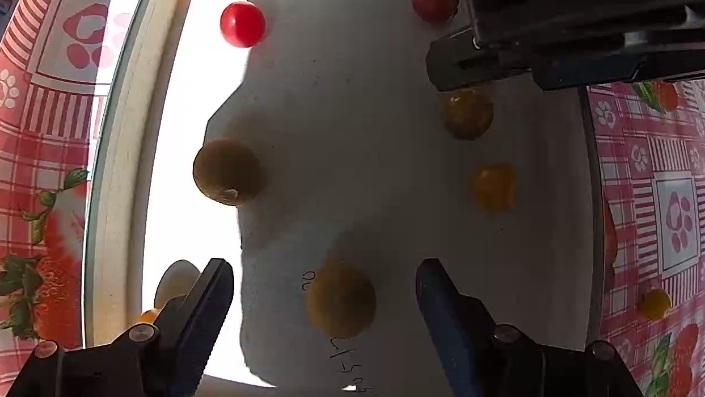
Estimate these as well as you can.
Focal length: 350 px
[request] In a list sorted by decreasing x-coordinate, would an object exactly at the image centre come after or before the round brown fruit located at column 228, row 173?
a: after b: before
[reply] b
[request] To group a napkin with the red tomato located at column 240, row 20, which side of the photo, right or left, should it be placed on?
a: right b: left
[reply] b
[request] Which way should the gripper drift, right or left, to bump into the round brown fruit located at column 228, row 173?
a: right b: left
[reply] b
